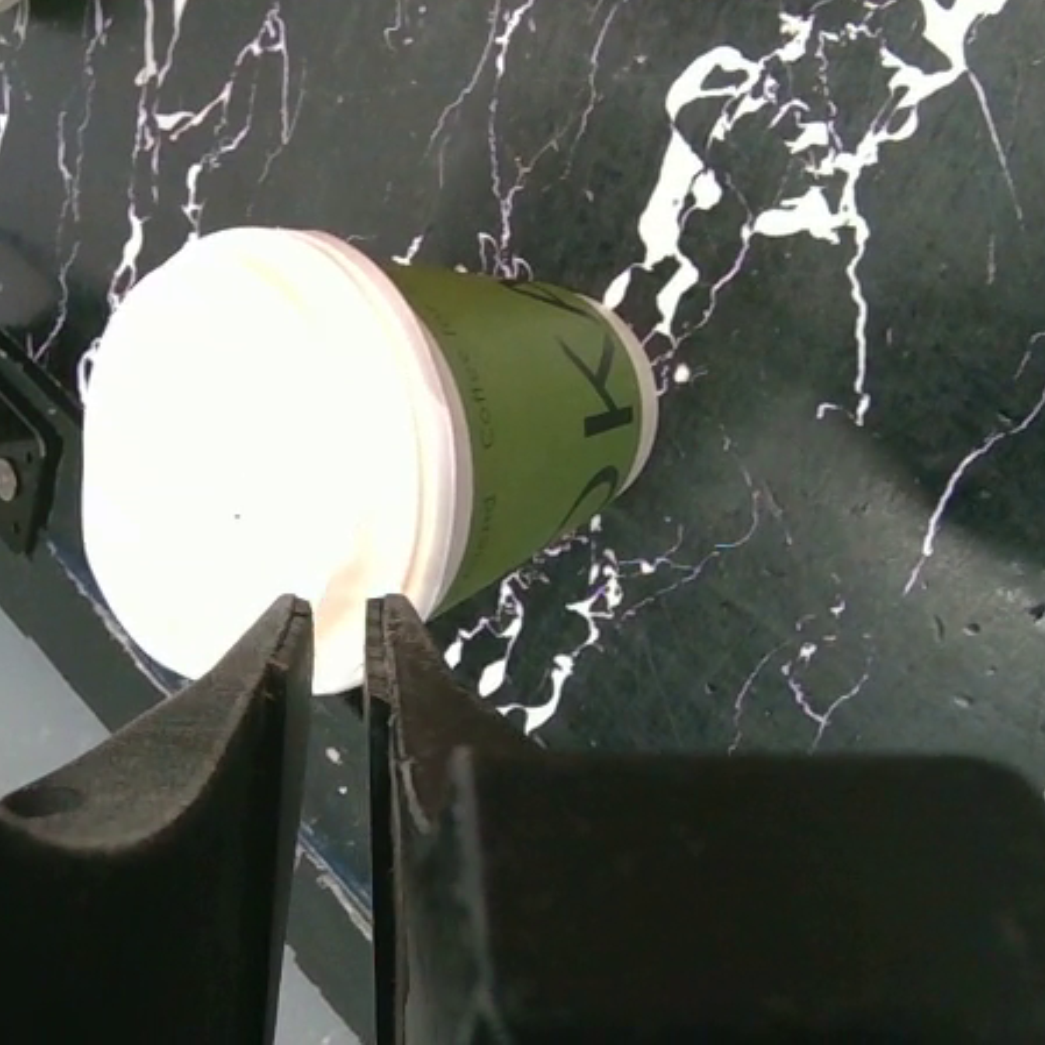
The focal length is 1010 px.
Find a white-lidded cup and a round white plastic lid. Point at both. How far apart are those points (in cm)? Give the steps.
White-lidded cup: at (364, 427), depth ≈ 16.3 cm
Round white plastic lid: at (247, 438), depth ≈ 17.5 cm
Offset across the image ≈ 2.0 cm
Depth offset = 17.5 − 16.3 = 1.2 cm
Total distance = √(offset across the image² + depth offset²) = √(2.0² + 1.2²) = 2.3 cm
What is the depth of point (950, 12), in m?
0.20
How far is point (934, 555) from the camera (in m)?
0.22
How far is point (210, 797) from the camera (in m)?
0.08
